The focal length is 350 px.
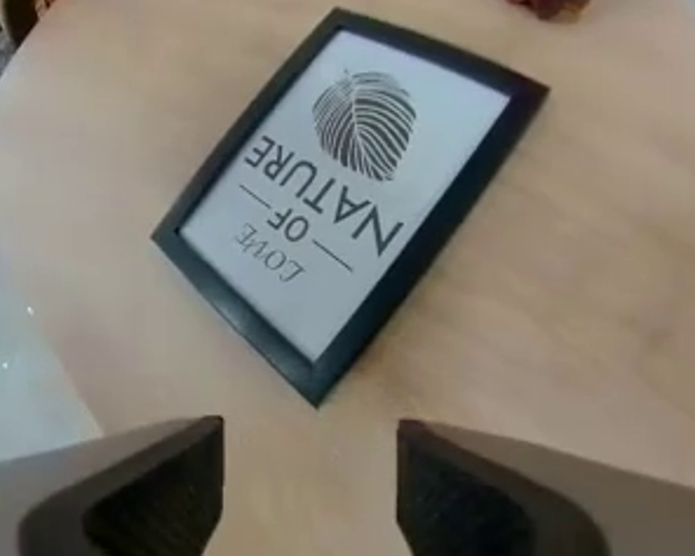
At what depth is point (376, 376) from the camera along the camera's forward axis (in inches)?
6.61

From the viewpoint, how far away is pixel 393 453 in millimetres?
158

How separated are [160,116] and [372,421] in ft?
0.879

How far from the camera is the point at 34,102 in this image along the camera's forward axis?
0.333 m

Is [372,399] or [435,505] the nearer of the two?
[435,505]

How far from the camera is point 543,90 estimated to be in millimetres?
168

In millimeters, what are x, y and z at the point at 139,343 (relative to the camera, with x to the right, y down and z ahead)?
(-134, 44, 207)

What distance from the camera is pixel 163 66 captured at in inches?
10.24

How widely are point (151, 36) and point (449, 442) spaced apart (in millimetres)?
409

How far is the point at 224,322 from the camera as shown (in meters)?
0.194

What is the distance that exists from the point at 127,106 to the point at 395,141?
0.814ft

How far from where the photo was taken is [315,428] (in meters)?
0.170

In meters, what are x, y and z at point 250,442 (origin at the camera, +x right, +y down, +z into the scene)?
(-0.050, 0.088, 0.176)

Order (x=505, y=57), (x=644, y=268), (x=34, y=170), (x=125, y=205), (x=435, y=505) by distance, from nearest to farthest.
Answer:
(x=435, y=505) < (x=644, y=268) < (x=505, y=57) < (x=125, y=205) < (x=34, y=170)

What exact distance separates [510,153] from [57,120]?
17.31 inches

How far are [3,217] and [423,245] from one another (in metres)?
0.446

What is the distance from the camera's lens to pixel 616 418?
0.447ft

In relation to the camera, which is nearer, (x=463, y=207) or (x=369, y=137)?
(x=463, y=207)

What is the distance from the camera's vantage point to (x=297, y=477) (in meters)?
0.166

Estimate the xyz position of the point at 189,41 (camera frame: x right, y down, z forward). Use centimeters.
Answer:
(-13.9, -21.1, 25.9)

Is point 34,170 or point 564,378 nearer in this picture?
point 564,378

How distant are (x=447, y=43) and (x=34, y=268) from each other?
0.381 meters

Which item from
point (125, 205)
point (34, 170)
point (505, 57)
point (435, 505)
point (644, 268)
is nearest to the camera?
point (435, 505)
